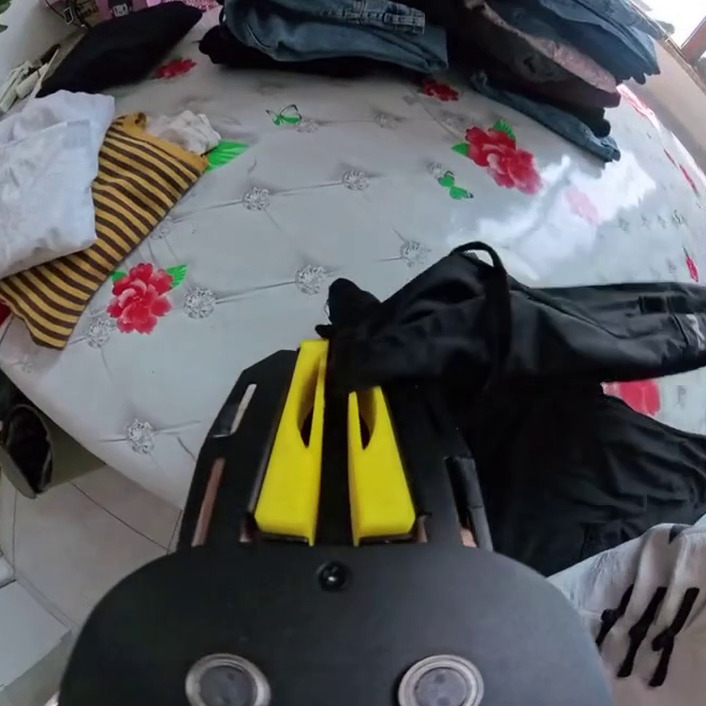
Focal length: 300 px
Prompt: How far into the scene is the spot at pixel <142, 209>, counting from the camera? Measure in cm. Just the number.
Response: 27.9

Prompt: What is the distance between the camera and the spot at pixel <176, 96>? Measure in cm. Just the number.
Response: 34.8

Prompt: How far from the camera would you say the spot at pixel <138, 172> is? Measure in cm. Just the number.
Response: 26.3

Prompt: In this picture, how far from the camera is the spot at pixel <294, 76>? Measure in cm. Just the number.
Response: 39.0

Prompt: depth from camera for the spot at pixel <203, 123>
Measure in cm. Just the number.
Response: 31.0

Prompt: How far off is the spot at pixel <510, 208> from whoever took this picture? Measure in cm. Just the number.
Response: 39.3

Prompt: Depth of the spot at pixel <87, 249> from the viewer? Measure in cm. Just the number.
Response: 23.7

